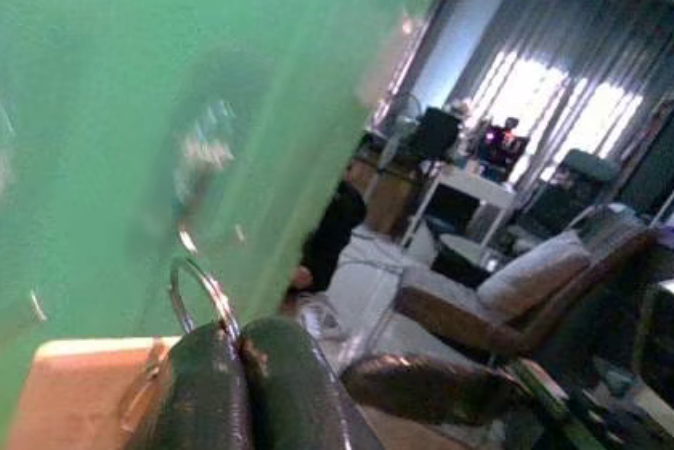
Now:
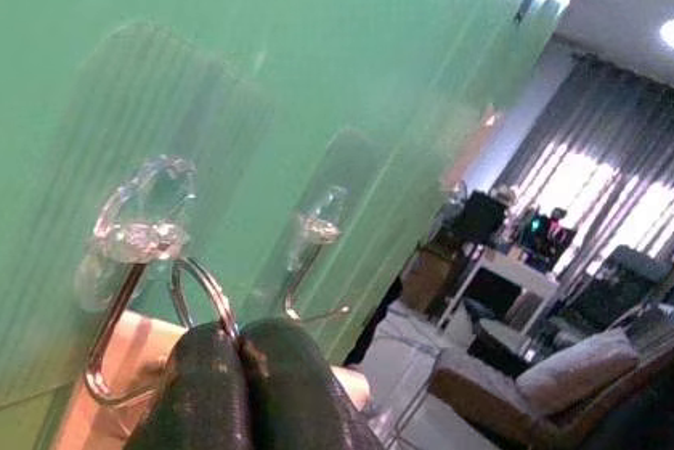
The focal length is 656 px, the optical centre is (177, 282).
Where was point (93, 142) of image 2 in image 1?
out of view
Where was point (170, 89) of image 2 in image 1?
out of view
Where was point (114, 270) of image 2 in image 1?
out of view
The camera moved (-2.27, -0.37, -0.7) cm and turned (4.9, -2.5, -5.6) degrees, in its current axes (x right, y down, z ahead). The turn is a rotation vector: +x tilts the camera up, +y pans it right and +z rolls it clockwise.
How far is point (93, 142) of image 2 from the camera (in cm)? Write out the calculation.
In image 1: out of view, so can't triangulate
Depth ≈ 8.6 cm
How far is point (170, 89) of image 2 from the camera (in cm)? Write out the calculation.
In image 1: out of view, so can't triangulate
Depth ≈ 9.3 cm
